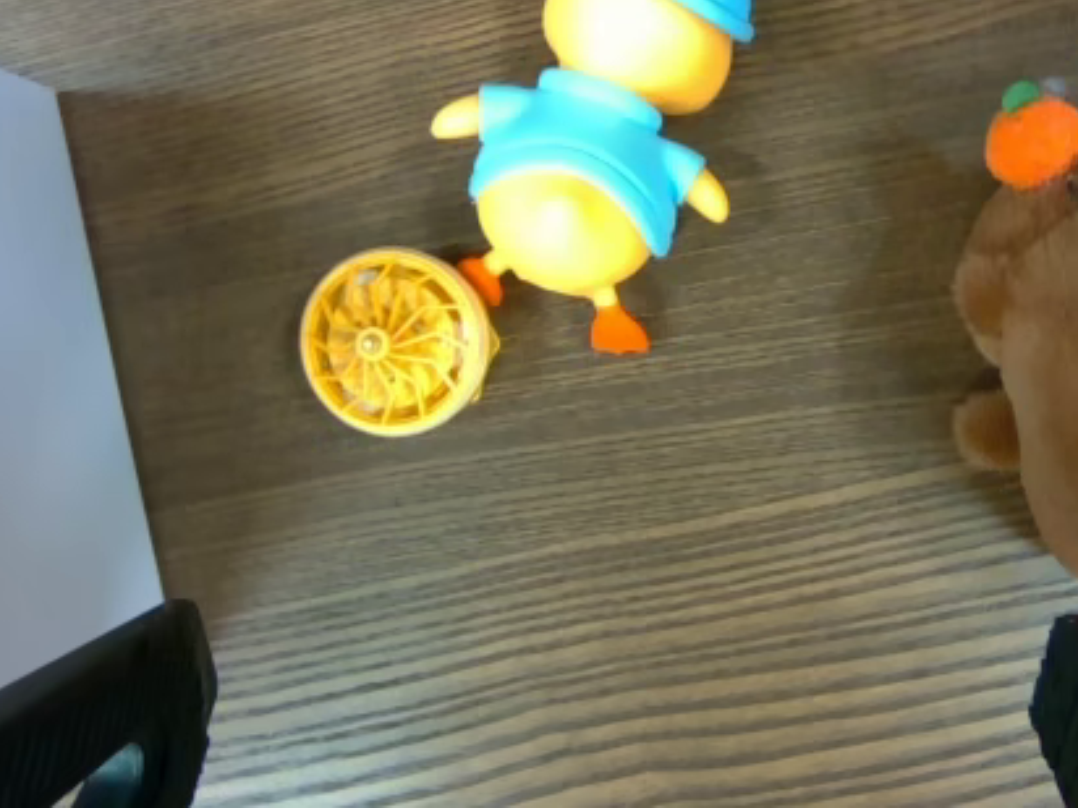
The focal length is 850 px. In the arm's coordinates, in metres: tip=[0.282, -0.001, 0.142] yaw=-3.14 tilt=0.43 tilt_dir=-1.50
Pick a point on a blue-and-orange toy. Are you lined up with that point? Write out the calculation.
Blue-and-orange toy: at (584, 181)
Going straight down, the gripper lands at: (658, 456)
Error right in the image: about -0.018 m
Error up in the image: about 0.071 m
Image right, in the arm's axes = (cos(yaw), sin(yaw)) = (cos(-3.14), sin(-3.14)) = (-1.000, -0.002)
Image up, in the arm's axes = (-sin(yaw), cos(yaw)) = (0.002, -1.000)
Move = error right * image right + error up * image up = -0.018 * (-1.000, -0.002) + 0.071 * (0.002, -1.000) = (0.018, -0.071) m
Target = tip + move = (0.282, -0.001) + (0.018, -0.071) = (0.300, -0.072) m
Length of the move = sqrt(0.018^2 + (-0.071)^2) = 0.073 m
Lined up (within 0.02 m)? 0.073 >= 0.02, so no
